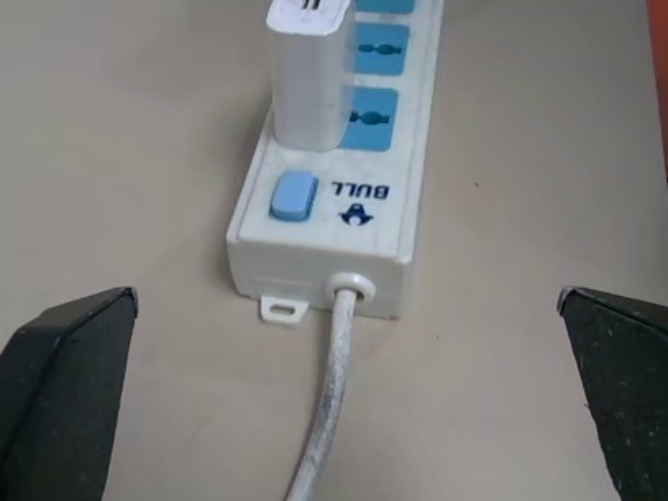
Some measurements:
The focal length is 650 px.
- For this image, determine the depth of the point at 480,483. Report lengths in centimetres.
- roughly 18.1 cm
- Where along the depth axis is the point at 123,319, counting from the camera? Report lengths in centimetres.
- roughly 9.5 cm
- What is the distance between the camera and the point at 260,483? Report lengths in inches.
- roughly 7.0 in
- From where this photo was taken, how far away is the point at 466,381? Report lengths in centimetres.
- roughly 20.0 cm
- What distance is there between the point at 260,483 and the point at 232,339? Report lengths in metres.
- roughly 0.047 m
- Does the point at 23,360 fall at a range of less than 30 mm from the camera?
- no
